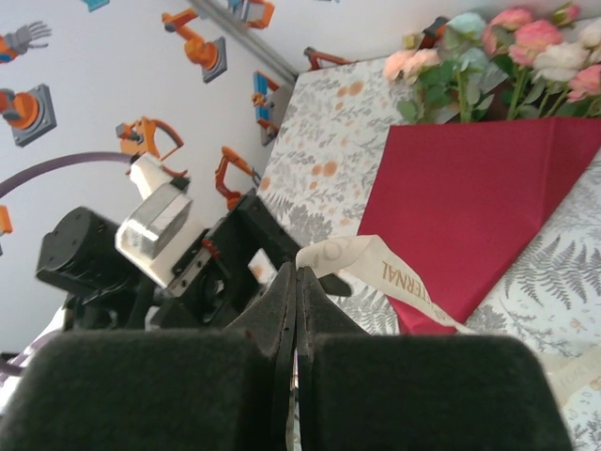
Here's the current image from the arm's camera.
What depth does the camera see the spot at pixel (53,253) at? Tell me briefly. From where the picture was taken, the spot at pixel (53,253) is about 29.5 cm away.
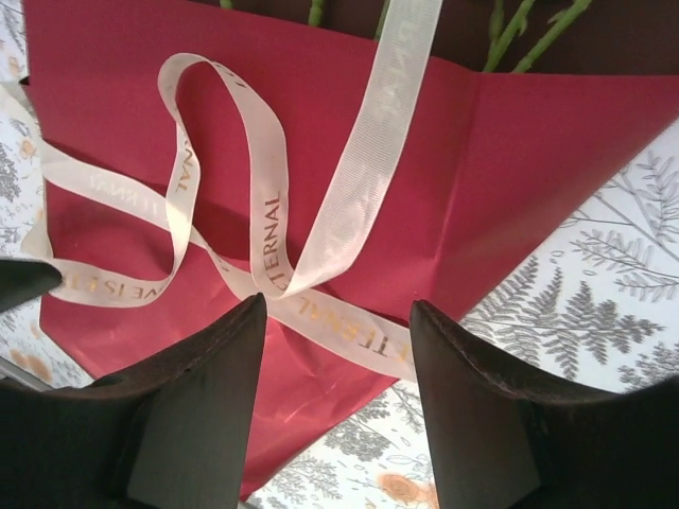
What depth does the camera see the spot at pixel (307,21) at? Tell me briefly. From where the picture was taken, the spot at pixel (307,21) is about 19.9 cm away.
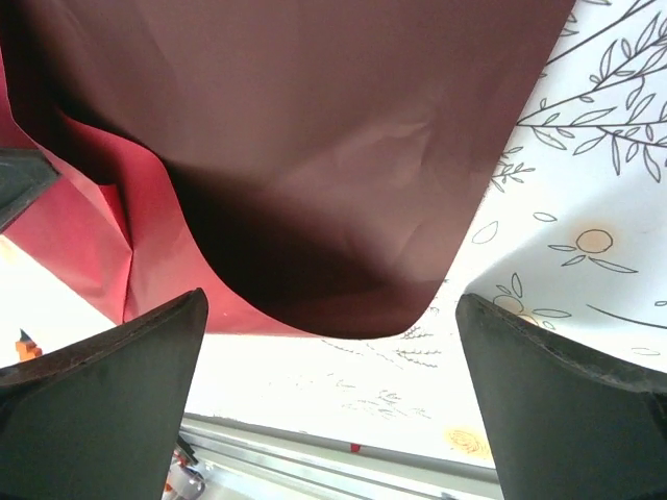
What depth does the camera see the spot at pixel (540,228) at? Tell me briefly. From where the picture was taken, the spot at pixel (540,228) is about 11.8 cm away.
